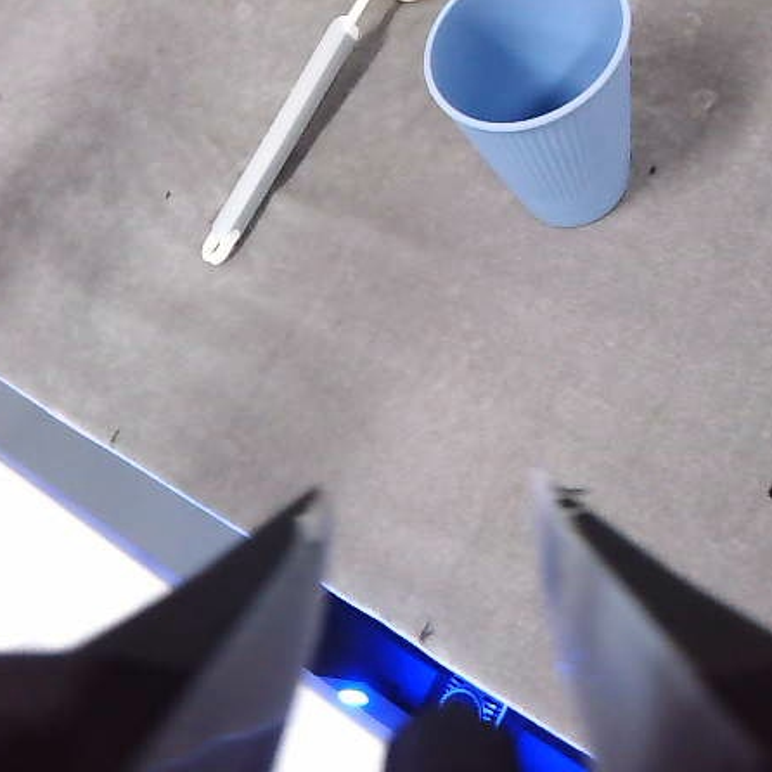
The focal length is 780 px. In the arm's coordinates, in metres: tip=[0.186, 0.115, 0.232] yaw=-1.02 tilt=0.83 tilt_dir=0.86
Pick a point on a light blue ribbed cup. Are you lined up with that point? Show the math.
Light blue ribbed cup: at (525, 54)
Going straight down, the gripper lands at: (597, 621)
Gap right in the picture ≈ -0.008 m
Gap up in the picture ≈ 0.248 m
Picture right, in the arm's axes = (cos(yaw), sin(yaw)) = (cos(-1.02), sin(-1.02)) = (0.523, -0.852)
Picture up, in the arm's axes = (-sin(yaw), cos(yaw)) = (0.852, 0.523)
Move = gap right * picture right + gap up * picture up = -0.008 * (0.523, -0.852) + 0.248 * (0.852, 0.523) = (0.207, 0.137) m
Target = tip + move = (0.186, 0.115) + (0.207, 0.137) = (0.393, 0.252) m
Length of the move = sqrt(0.207^2 + 0.137^2) = 0.248 m
Lined up (within 0.02 m)? 0.248 >= 0.02, so no
